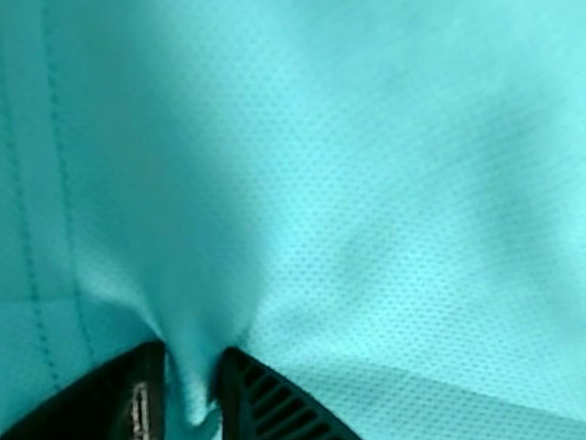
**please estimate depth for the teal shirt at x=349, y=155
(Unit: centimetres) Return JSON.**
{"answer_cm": 12.8}

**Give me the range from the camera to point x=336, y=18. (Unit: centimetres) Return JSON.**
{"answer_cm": 12.2}

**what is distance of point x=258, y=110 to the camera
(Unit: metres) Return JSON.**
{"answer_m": 0.120}

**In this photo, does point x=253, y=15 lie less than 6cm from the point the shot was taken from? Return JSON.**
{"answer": false}

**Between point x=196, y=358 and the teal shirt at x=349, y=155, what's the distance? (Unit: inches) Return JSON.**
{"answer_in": 2.0}

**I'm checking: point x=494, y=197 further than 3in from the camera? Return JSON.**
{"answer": true}

